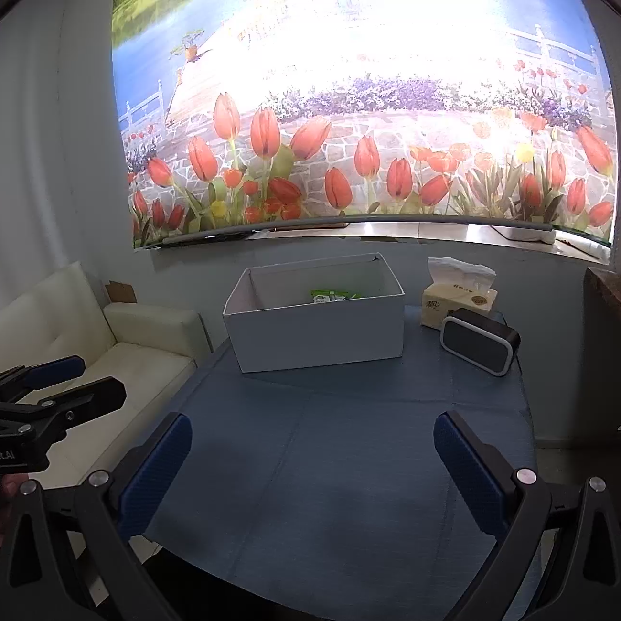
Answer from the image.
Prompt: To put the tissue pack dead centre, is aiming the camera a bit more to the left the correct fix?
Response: No

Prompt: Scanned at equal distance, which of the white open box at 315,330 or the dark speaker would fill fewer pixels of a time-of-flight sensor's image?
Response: The dark speaker

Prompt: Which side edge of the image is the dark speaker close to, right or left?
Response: Right

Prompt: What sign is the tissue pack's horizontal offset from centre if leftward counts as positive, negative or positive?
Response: Negative

